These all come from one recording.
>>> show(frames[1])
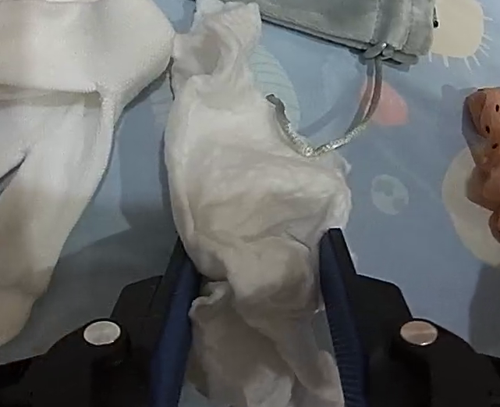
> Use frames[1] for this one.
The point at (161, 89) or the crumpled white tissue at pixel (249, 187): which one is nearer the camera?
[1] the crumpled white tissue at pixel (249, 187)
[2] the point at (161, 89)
1
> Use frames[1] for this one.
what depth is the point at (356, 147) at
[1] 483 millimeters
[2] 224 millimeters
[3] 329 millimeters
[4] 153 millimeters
4
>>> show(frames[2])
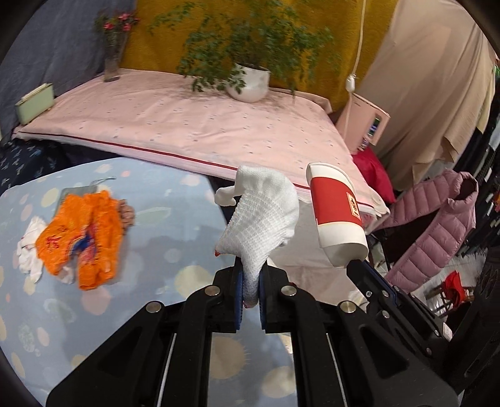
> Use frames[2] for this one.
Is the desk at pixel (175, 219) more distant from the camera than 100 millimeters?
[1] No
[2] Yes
2
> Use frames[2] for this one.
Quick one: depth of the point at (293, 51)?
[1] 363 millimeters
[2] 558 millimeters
2
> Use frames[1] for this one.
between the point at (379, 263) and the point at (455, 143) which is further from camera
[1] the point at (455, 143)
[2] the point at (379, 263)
1
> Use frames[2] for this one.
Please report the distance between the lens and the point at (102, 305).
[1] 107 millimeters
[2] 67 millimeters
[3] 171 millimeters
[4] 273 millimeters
3
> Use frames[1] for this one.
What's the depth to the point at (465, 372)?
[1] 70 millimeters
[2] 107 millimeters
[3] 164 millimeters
1
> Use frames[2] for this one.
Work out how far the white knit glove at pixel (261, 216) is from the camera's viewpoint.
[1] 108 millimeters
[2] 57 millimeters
1
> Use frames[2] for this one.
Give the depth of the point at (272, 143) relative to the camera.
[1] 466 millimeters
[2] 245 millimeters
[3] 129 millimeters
1
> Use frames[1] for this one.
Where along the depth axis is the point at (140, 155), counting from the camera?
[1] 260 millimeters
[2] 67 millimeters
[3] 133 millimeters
3
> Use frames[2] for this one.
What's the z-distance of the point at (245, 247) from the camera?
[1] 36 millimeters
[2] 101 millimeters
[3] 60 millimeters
2
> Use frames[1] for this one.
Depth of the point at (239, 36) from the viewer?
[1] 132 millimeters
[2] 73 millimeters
1
